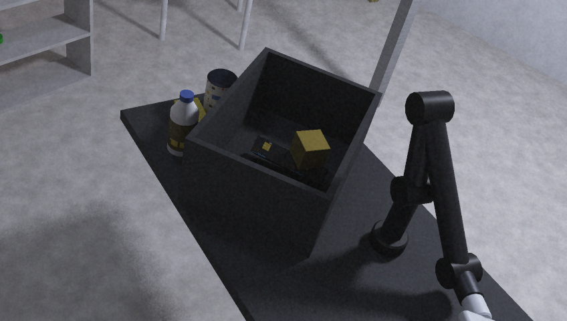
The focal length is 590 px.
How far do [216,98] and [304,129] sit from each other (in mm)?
240

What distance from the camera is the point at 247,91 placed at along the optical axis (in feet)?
4.470

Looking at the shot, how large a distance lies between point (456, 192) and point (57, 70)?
6.272ft

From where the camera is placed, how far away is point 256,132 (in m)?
1.438

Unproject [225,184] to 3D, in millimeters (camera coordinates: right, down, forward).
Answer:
(-113, 46, 1153)

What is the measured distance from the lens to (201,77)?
2.661 metres

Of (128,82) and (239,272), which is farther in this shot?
(128,82)

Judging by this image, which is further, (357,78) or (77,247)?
(357,78)

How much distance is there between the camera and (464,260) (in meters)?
1.122

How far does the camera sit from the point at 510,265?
219.6 cm

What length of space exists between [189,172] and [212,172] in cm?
5.6

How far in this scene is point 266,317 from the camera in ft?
3.504

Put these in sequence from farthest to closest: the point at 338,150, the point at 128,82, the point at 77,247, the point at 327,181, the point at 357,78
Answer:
the point at 357,78 → the point at 128,82 → the point at 77,247 → the point at 338,150 → the point at 327,181

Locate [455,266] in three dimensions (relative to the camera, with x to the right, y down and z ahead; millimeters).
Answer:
(325, 200, 1115)

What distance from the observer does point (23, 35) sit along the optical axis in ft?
7.347

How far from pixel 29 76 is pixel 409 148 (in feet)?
6.025

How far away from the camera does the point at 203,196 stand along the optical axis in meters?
1.197
